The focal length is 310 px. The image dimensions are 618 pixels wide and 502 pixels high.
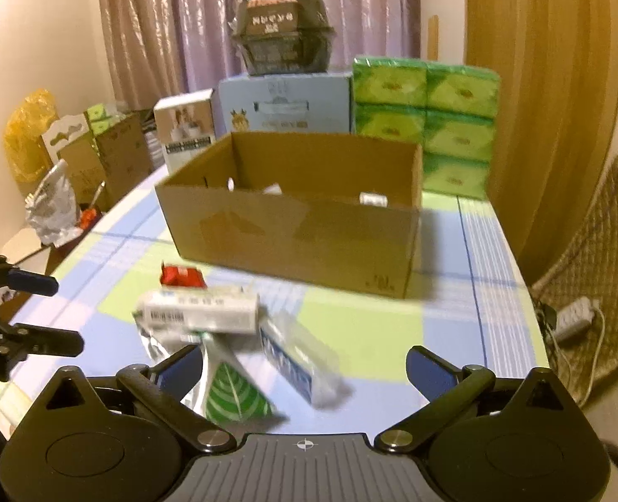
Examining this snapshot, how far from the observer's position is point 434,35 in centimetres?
81.0

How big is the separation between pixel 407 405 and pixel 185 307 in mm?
235

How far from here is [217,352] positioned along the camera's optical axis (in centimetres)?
27.2

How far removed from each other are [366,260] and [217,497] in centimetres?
32.3

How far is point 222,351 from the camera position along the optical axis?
0.279 meters

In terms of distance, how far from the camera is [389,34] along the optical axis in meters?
1.214

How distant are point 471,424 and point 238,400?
0.756ft

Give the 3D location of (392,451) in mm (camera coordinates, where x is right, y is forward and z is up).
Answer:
(17, 52, -40)

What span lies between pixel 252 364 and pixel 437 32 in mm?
1075

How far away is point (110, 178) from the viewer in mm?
1129

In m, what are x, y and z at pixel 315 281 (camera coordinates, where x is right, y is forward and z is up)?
(0.008, 0.395, -0.038)

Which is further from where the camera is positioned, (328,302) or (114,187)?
(114,187)

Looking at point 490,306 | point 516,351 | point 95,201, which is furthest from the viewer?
point 95,201

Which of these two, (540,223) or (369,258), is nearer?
(369,258)

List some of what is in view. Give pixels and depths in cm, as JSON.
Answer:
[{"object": "foil pouch", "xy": [159, 341], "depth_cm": 28.4}, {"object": "blue-and-white pack", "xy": [301, 370], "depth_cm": 25.1}, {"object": "green leaf-print packet", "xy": [234, 395], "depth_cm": 24.5}]

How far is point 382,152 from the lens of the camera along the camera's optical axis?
47.7 cm

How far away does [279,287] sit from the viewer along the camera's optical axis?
0.403 meters

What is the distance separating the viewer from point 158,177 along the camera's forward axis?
708mm
